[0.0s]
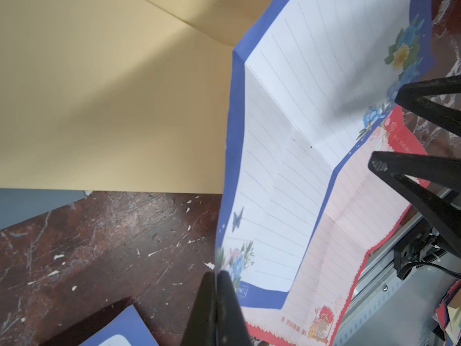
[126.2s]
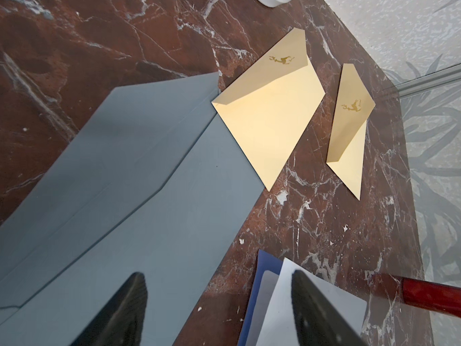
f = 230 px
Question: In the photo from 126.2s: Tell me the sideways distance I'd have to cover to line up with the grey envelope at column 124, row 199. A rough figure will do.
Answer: Best guess: 66 millimetres left.

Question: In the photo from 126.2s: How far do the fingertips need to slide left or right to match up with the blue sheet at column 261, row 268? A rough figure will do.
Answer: About 43 millimetres right, I think.

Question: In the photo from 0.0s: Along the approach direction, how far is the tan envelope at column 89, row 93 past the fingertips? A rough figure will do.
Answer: 54 millimetres in the pointing direction.

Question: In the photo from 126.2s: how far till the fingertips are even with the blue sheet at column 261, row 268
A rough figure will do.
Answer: Approximately 93 millimetres.

